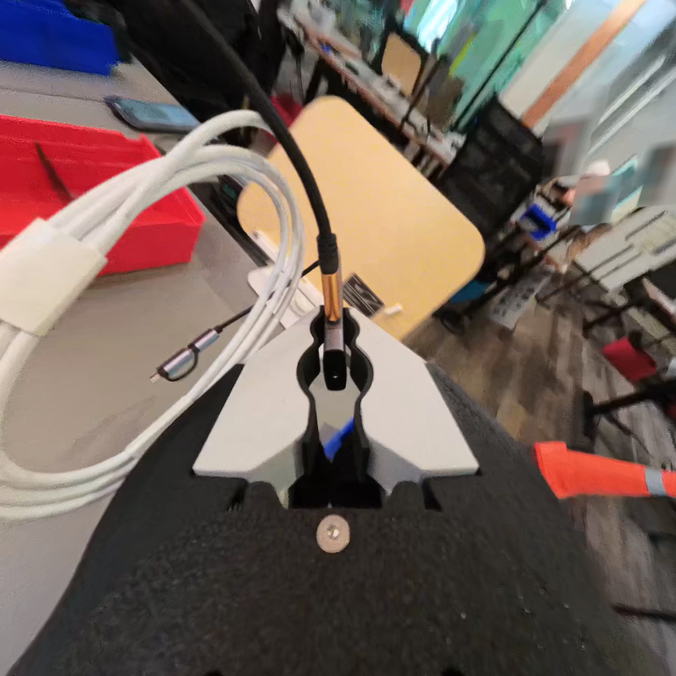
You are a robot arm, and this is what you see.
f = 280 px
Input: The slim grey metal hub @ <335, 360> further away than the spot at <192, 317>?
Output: Nope
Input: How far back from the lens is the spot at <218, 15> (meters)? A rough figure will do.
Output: About 0.88 m.
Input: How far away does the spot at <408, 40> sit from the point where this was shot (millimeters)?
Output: Looks like 2013 mm.
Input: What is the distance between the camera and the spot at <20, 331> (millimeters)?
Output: It's 61 mm away.
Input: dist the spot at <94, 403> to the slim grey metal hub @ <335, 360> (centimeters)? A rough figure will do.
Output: Around 37 cm, point to point.
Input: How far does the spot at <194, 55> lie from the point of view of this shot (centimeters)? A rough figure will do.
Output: 93 cm, roughly.
